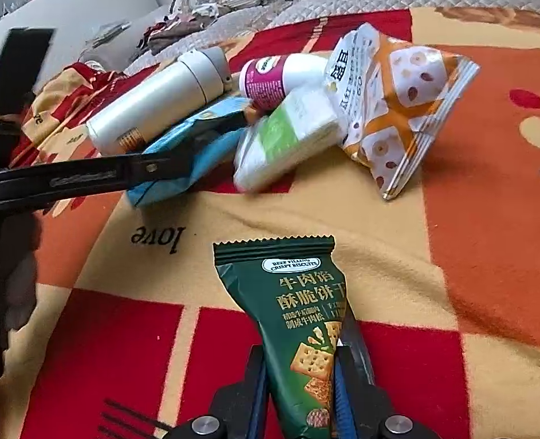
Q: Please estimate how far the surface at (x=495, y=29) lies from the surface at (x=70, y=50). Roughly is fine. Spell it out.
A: One hundred ninety-eight centimetres.
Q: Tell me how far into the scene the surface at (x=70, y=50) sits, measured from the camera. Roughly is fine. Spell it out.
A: One hundred fifty-seven centimetres.
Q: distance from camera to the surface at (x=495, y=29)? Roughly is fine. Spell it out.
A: Thirty-one centimetres.
